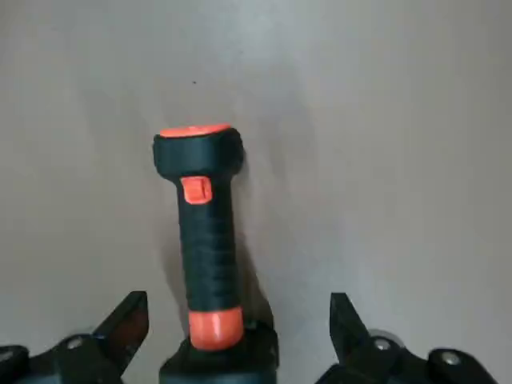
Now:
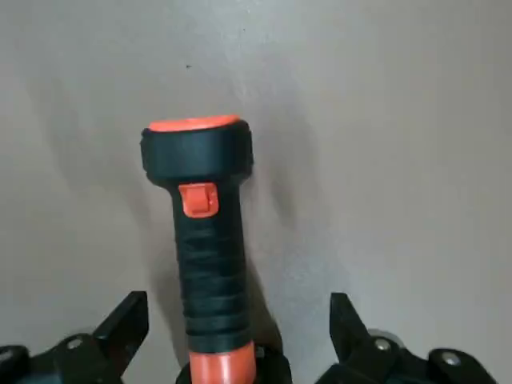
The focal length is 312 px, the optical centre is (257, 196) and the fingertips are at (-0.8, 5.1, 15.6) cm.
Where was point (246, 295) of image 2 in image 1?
[236, 270]
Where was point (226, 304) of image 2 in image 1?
[217, 275]
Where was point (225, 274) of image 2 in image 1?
[216, 249]
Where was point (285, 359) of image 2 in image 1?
[274, 333]
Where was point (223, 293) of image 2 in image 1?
[215, 265]
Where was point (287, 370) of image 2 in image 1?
[274, 341]
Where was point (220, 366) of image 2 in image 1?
[212, 322]
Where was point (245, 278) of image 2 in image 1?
[234, 255]
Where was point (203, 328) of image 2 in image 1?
[199, 293]
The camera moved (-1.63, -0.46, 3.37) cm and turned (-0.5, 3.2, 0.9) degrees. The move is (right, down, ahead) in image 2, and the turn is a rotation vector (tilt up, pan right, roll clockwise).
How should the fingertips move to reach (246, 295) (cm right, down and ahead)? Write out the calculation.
In image 1: (236, 270)
Lens distortion: small
Corrected for the turn = (236, 270) rotated by (0.5, -3.2, -0.9) degrees = (220, 268)
Disparity in y = 268 - 295 = -27 px
Pixels from centre = 268 - 196 = 72 px
Depth = (focal length · move down - pixels from centre · move ahead) / disparity = (312 · (-0.46) - 72 · 3.37) / (-27) = (-143.52 - 242.64) / (-27) = -386.16 / (-27) = 14.3 cm
Right of the camera = (x - centre x) · depth / focal length = (246 - 257) · 14.3 / 312 = -0.5 cm
Down from the camera = (y - centre y) · depth / focal length = (295 - 196) · 14.3 / 312 = 4.5 cm
From the fingertips = (right, down, depth) - fingertips = (-0.5, 4.5, 14.3) - (-0.8, 5.1, 15.6) = (0.3, -0.6, -1.3) cm
Between the fingers? yes
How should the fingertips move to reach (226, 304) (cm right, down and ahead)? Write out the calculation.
In image 1: (217, 275)
Lens distortion: small
Corrected for the turn = (217, 275) rotated by (0.5, -3.2, -0.9) degrees = (200, 274)
Disparity in y = 274 - 304 = -30 px
Pixels from centre = 274 - 196 = 78 px
Depth = (focal length · move down - pixels from centre · move ahead) / disparity = (312 · (-0.46) - 78 · 3.37) / (-30) = (-143.52 - 262.86) / (-30) = -406.38 / (-30) = 13.5 cm
Right of the camera = (x - centre x) · depth / focal length = (226 - 257) · 13.5 / 312 = -1.3 cm
Down from the camera = (y - centre y) · depth / focal length = (304 - 196) · 13.5 / 312 = 4.7 cm
From the fingertips = (right, down, depth) - fingertips = (-1.3, 4.7, 13.5) - (-0.8, 5.1, 15.6) = (-0.5, -0.4, -2.1) cm
Between the fingers? yes
